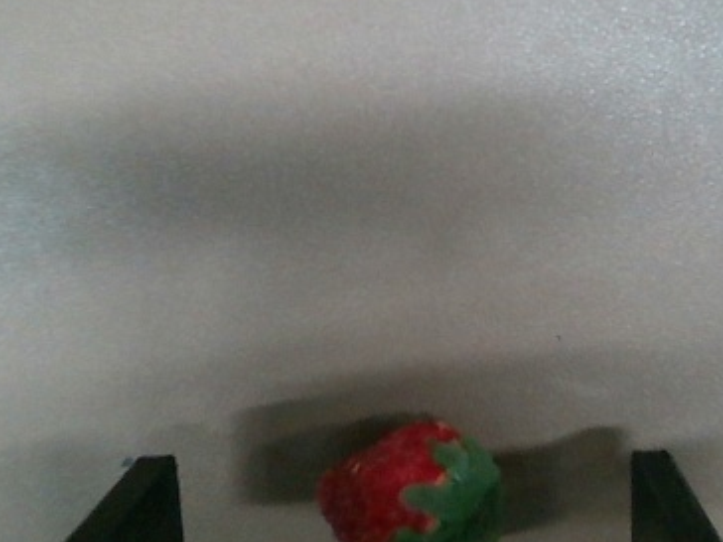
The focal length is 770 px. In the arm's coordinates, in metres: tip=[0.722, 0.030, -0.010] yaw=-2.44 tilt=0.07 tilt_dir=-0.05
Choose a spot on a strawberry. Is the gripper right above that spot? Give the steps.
Strawberry: at (410, 507)
Going straight down, the gripper lands at: (407, 467)
Gap right in the picture ≈ 0.003 m
Gap up in the picture ≈ 0.004 m
Picture right, in the arm's axes = (cos(yaw), sin(yaw)) = (cos(-2.44), sin(-2.44)) = (-0.764, -0.645)
Picture up, in the arm's axes = (-sin(yaw), cos(yaw)) = (0.645, -0.764)
Move = gap right × picture right + gap up × picture up = 0.003 × (-0.764, -0.645) + 0.004 × (0.645, -0.764) = (0.000, -0.005) m
Goal = tip + move = (0.722, 0.030) + (0.000, -0.005) = (0.722, 0.025) m
Length of the move = √(0.000² + (-0.005)²) = 0.005 m
Lined up (within 0.02 m)? 0.005 < 0.02, so yes
